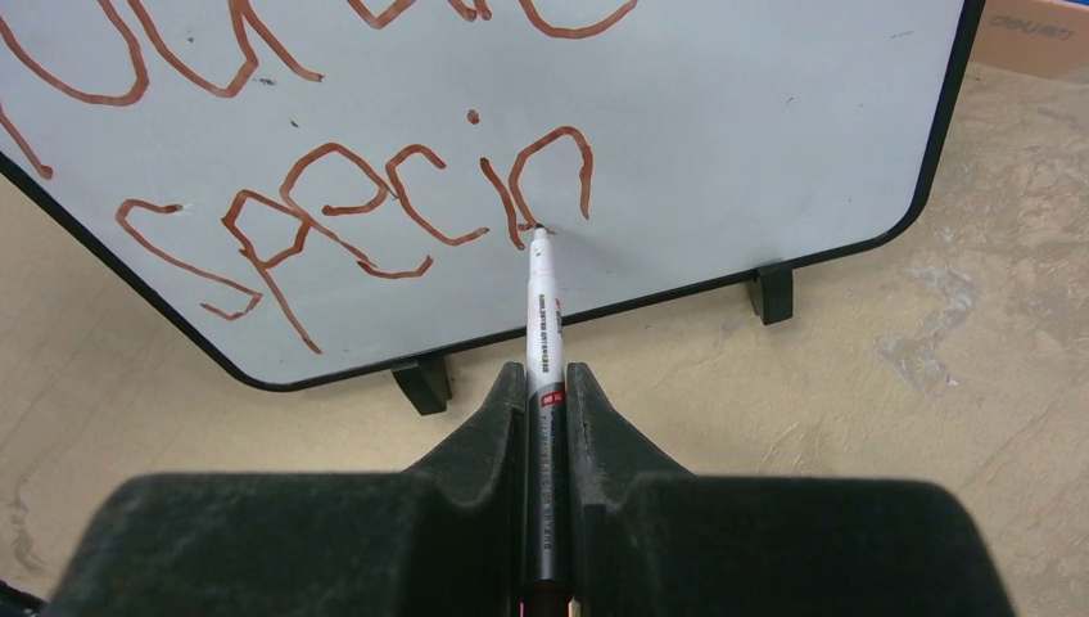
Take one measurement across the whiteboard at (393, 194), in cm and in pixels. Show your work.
Physical span ≈ 31.1 cm
Opposite edges: (31, 194), (925, 194)
Apparent span = 925 - 31 = 894 px
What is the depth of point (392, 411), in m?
0.273
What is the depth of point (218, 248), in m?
0.201
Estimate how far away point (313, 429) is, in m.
0.276
